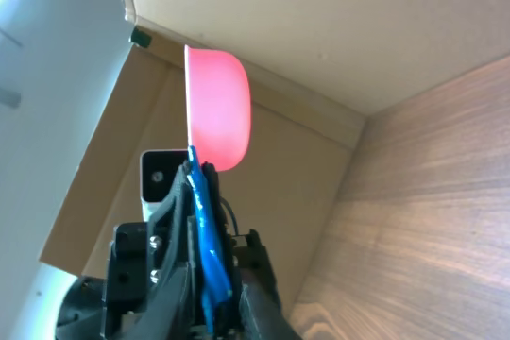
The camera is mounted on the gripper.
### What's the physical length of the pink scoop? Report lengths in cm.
6.3

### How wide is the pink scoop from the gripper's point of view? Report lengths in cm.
3.1

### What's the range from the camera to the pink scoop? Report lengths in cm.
15.4

